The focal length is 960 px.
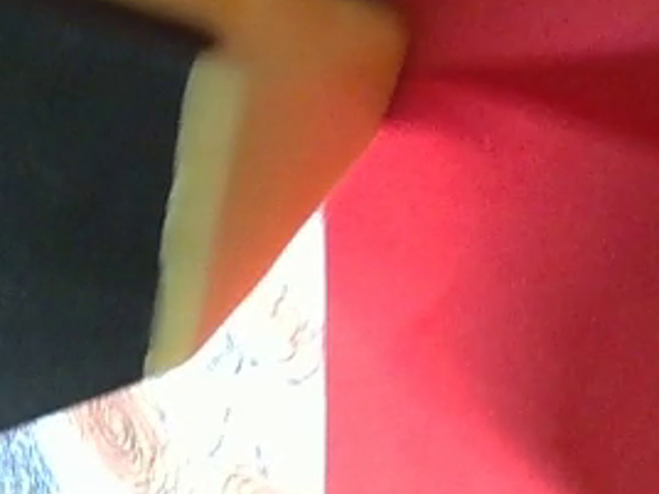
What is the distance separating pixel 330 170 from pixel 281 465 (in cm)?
6.2

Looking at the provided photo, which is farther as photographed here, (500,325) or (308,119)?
(500,325)

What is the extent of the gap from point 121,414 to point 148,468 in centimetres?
1.1

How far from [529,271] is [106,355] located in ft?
0.143

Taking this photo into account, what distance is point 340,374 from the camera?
0.415ft

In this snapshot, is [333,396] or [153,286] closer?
[153,286]

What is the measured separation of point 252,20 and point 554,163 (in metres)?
0.035

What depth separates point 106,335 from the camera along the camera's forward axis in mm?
82

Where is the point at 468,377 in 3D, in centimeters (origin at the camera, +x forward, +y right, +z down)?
(11.1, 1.5, 1.5)

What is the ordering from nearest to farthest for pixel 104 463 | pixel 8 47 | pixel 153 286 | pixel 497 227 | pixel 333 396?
1. pixel 8 47
2. pixel 153 286
3. pixel 497 227
4. pixel 333 396
5. pixel 104 463

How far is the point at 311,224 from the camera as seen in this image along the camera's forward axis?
0.394 ft

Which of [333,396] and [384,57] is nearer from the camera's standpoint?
[384,57]

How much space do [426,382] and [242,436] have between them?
0.042 metres

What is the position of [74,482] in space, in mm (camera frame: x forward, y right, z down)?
(199, -54, 50)

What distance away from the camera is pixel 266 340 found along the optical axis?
5.32 inches

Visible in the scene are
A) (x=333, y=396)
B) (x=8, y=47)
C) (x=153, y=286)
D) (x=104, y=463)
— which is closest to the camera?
(x=8, y=47)

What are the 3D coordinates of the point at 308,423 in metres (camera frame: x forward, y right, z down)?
(0.135, -0.003, 0.025)

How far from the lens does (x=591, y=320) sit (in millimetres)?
97

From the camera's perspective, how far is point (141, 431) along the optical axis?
0.170 meters

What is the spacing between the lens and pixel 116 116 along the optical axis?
65 mm

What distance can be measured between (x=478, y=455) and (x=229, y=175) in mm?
56

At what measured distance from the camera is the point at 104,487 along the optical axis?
189 mm

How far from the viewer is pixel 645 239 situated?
0.296 ft
